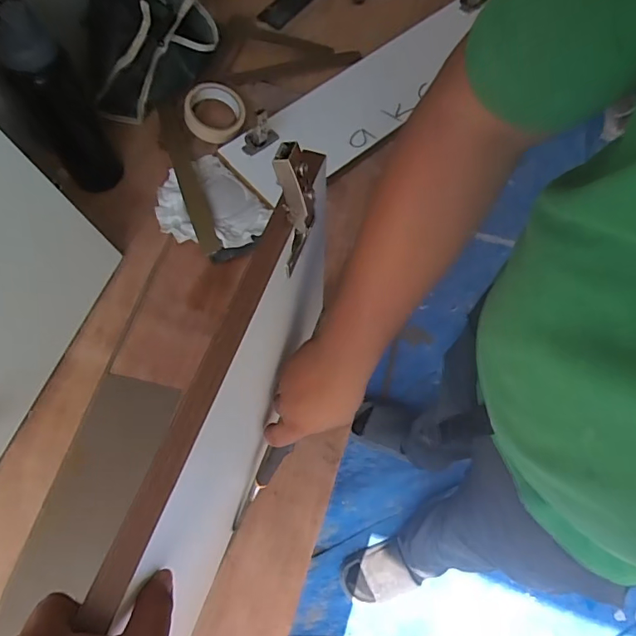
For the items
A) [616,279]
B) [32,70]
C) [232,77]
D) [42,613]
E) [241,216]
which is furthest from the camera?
[232,77]

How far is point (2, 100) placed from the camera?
66.6 centimetres

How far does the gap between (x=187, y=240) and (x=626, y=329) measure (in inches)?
23.70

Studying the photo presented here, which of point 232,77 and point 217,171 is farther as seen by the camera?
point 232,77

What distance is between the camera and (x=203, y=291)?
702 millimetres

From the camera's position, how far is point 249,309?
1.128 ft

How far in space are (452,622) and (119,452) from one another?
93.2 centimetres

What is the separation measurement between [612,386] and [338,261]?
0.546 m

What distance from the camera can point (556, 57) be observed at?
0.236 m

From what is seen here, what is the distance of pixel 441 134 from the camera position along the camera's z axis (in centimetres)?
31.1

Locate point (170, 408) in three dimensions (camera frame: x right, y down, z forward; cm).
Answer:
(-20.6, 12.7, 66.8)

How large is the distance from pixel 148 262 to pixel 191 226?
8.4 centimetres

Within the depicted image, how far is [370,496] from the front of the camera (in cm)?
119.6

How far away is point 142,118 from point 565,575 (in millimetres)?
881

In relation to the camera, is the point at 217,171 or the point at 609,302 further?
the point at 217,171

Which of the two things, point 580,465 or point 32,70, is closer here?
point 580,465

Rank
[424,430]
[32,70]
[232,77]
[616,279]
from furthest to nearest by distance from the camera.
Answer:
[424,430] → [232,77] → [32,70] → [616,279]

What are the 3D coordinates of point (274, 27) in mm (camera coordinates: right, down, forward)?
(-83, -550, 904)

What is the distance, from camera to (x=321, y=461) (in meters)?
0.616

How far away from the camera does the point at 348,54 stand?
0.901 m

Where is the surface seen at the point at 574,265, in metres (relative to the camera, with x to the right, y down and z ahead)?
(0.148, -0.030, 0.275)

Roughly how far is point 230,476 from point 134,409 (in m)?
0.174

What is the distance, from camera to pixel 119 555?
0.281m
